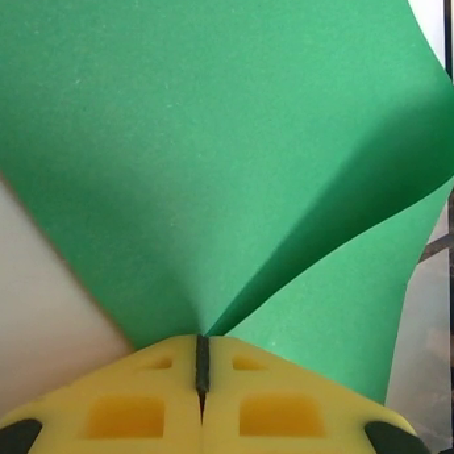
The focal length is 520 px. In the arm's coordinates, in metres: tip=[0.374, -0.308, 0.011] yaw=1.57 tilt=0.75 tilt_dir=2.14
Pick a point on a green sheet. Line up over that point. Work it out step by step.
Green sheet: at (175, 41)
Going straight down, the gripper lands at: (196, 358)
Offset right in the image ≈ -0.006 m
Offset up in the image ≈ 0.056 m
Image right, in the arm's axes = (cos(yaw), sin(yaw)) = (cos(1.57), sin(1.57)) = (0.001, 1.000)
Image up, in the arm's axes = (-sin(yaw), cos(yaw)) = (-1.000, 0.001)
Move = offset right × image right + offset up × image up = -0.006 × (0.001, 1.000) + 0.056 × (-1.000, 0.001) = (-0.056, -0.006) m
Target = tip + move = (0.374, -0.308) + (-0.056, -0.006) = (0.318, -0.314) m
Length of the move = √((-0.056)² + (-0.006)²) = 0.056 m
Lined up before moving (within 0.02 m)? 0.056 ≥ 0.02, so no
